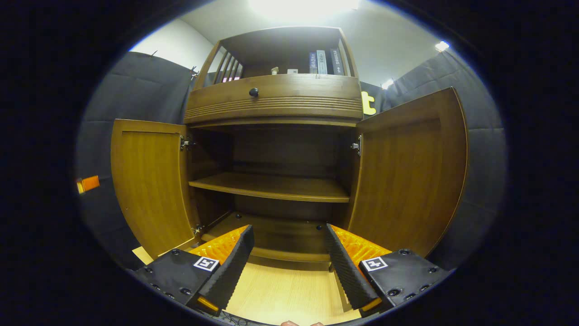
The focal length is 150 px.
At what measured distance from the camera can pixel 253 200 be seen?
79.7cm

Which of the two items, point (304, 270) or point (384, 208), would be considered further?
point (304, 270)

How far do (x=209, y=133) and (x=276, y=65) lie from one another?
61.3 centimetres

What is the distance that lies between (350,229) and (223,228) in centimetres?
56.4

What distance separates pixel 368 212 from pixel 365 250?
0.203 meters

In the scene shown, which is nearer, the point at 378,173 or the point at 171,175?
the point at 378,173

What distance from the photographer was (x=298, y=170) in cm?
73.7

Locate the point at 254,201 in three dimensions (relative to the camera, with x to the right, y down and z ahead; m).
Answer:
(-0.207, 0.230, 0.797)

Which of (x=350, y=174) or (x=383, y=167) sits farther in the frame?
(x=350, y=174)

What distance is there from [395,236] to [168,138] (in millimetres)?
603

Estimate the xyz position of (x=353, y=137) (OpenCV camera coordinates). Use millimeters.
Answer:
(174, -90, 363)

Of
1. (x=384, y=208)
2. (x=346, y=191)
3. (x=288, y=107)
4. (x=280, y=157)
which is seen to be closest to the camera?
(x=384, y=208)

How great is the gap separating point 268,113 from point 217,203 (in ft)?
1.829

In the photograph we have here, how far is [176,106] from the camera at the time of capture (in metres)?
0.815

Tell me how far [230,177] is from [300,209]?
42.1 cm

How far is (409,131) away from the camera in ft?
0.466

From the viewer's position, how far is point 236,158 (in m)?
0.768

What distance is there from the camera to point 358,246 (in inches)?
3.50

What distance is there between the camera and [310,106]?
32.5 cm

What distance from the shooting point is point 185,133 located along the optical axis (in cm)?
39.5

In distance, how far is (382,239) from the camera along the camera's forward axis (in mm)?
179

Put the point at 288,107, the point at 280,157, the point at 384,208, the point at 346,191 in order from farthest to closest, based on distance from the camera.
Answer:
the point at 280,157 > the point at 346,191 > the point at 288,107 > the point at 384,208

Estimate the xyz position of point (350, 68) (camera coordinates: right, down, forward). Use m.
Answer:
(0.189, -0.348, 0.326)
